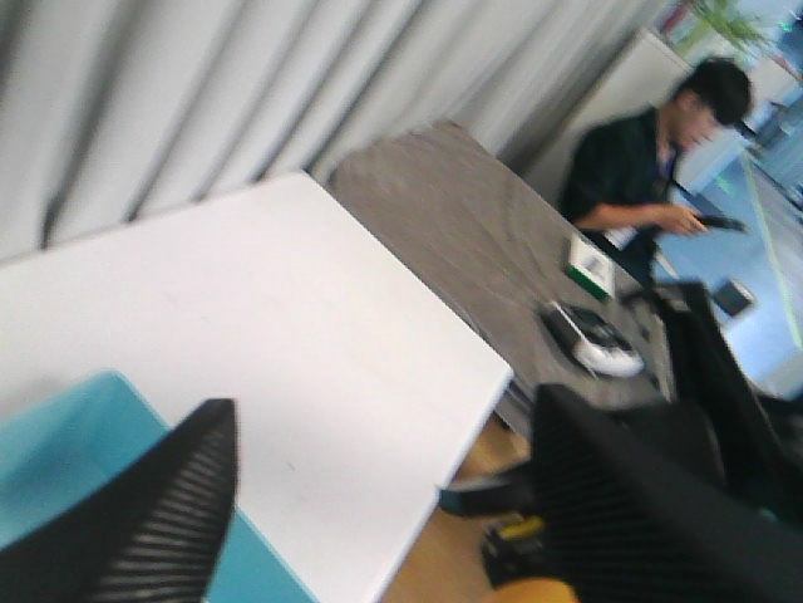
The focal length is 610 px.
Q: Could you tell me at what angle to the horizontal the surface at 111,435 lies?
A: ~87°
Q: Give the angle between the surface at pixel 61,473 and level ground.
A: ~1°
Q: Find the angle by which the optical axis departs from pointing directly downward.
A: ~56°
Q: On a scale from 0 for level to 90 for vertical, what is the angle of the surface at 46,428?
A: ~84°
